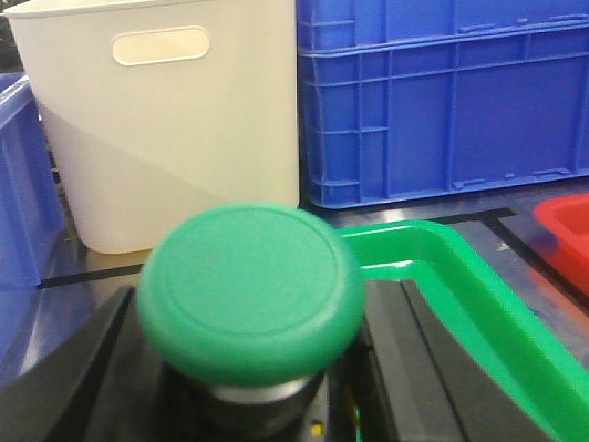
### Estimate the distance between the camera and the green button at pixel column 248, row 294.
84 millimeters

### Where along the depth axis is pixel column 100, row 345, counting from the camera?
90 millimeters

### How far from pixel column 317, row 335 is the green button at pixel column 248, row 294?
12 millimeters

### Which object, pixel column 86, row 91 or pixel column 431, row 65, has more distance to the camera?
pixel column 431, row 65

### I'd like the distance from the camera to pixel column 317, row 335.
80 millimeters

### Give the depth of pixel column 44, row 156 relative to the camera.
494 millimeters

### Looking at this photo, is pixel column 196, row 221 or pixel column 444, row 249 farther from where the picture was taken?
pixel column 444, row 249

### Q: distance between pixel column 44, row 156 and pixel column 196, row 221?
456 millimeters

